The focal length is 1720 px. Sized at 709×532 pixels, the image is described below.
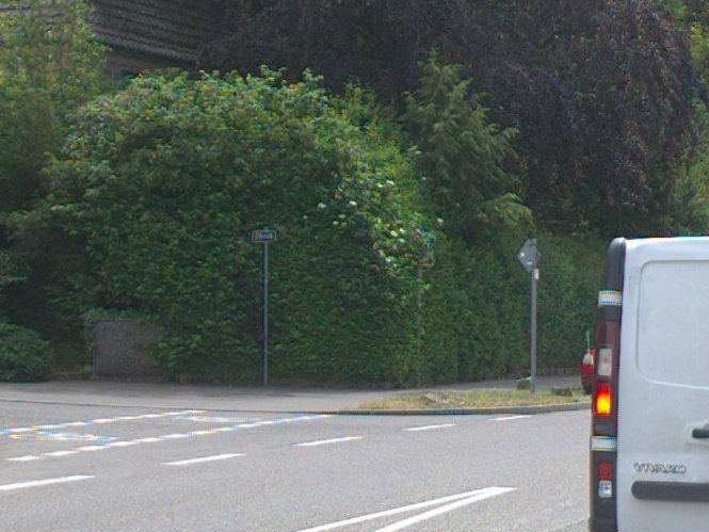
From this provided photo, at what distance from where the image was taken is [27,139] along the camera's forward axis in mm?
33725

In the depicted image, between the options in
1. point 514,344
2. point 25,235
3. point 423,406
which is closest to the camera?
point 423,406

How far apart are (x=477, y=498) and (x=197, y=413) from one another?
13.5 meters

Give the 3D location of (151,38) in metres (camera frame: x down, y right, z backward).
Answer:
(-5.13, -4.76, -41.91)

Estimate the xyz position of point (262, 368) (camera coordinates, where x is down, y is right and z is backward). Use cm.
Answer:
(183, -170, -3285)

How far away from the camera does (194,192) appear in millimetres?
32910

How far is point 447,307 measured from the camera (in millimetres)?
35237

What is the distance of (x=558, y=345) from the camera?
40725mm

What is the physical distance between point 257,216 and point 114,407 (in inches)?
246

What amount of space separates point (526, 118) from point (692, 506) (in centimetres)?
3043

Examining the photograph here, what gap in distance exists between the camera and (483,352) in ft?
121

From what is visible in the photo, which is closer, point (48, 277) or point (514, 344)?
point (48, 277)

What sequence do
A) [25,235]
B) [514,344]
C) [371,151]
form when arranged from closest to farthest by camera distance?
[25,235] → [371,151] → [514,344]

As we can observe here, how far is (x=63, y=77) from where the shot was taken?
36054 mm

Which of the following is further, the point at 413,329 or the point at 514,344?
the point at 514,344

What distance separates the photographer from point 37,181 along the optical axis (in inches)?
1351

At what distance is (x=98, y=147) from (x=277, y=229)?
3642mm

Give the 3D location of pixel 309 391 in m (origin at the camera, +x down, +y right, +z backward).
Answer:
(2.22, -0.81, -32.20)

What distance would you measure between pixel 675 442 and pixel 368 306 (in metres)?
25.1

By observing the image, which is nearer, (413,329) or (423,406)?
(423,406)

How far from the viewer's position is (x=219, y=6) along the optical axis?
137ft

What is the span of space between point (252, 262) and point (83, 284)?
315 cm

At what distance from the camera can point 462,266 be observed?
119ft
